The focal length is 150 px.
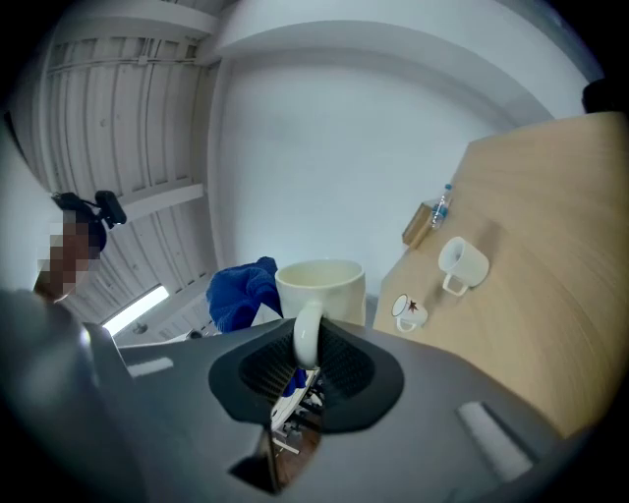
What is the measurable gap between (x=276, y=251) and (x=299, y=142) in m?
0.926

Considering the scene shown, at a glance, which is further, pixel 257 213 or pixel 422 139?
pixel 257 213

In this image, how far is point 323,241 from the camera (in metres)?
1.092

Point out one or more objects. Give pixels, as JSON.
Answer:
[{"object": "cream mug", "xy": [321, 285]}]

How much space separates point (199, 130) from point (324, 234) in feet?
5.163

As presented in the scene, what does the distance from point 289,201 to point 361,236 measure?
0.569 metres

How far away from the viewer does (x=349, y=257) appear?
106.0 centimetres

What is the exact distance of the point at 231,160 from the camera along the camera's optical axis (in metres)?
1.104

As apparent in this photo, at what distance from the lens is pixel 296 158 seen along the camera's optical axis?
88.6 centimetres

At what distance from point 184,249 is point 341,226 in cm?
206.9

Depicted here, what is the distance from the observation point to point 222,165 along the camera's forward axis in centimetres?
116.8

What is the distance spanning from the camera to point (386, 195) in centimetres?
76.6

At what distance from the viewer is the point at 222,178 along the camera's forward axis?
4.064ft

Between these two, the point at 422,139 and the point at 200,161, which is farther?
the point at 200,161

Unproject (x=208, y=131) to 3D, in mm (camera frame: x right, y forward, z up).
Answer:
(-908, 930, 1010)

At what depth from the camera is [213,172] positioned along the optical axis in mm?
1206

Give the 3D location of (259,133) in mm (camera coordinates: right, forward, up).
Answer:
(-391, 892, 834)

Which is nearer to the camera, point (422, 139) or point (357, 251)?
point (422, 139)
